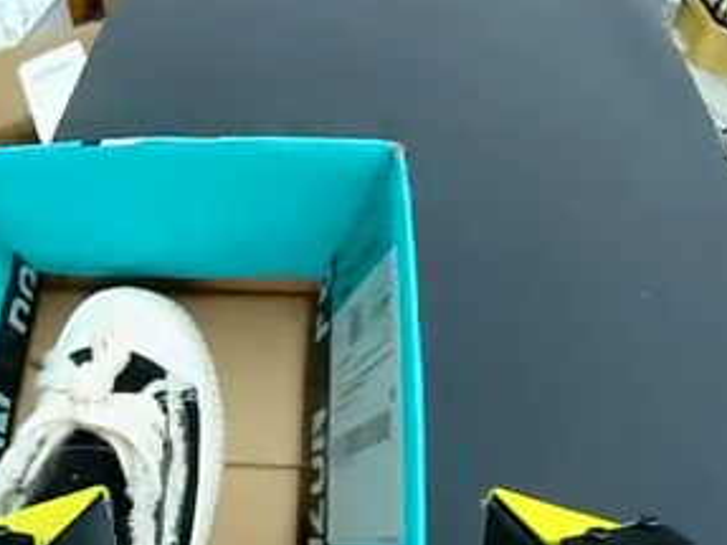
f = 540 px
(1) In this picture, how far from the camera is the point at (x=236, y=356), in centimeters? Leave out the unit.
Solution: 30.1
(2) Can you tell how far the point at (x=145, y=16) is from the camera, in centimeters? Leave out the unit.
Solution: 45.5
(3) Distance of the point at (x=259, y=272) from the lens, in centimeters? Leave out the unit.
Solution: 30.3
(4) Which object lies further away from the lens, the point at (x=533, y=333) or the point at (x=690, y=87)?
Solution: point at (x=690, y=87)
(5) The point at (x=672, y=11) is it farther from camera than the point at (x=330, y=105)? Yes or no?
Solution: Yes.
(6) How much is the distance from the point at (x=672, y=11) to the point at (x=259, y=272), in centimeters? Leave out the unit.
Solution: 226.6
